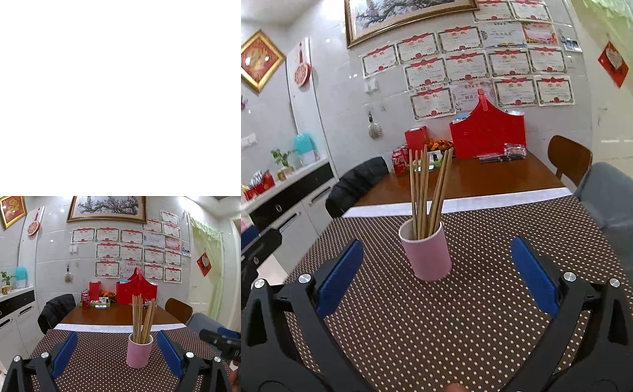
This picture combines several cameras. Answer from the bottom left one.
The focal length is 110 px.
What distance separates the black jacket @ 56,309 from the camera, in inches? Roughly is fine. The black jacket @ 56,309 sits about 28 in away.
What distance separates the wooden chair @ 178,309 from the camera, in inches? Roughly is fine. The wooden chair @ 178,309 sits about 38 in away.
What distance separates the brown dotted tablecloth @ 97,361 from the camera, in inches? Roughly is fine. The brown dotted tablecloth @ 97,361 sits about 13 in away.
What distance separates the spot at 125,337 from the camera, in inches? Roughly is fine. The spot at 125,337 sits about 20 in away.
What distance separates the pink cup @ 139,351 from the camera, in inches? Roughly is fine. The pink cup @ 139,351 sits about 12 in away.
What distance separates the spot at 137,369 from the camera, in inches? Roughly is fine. The spot at 137,369 sits about 12 in away.
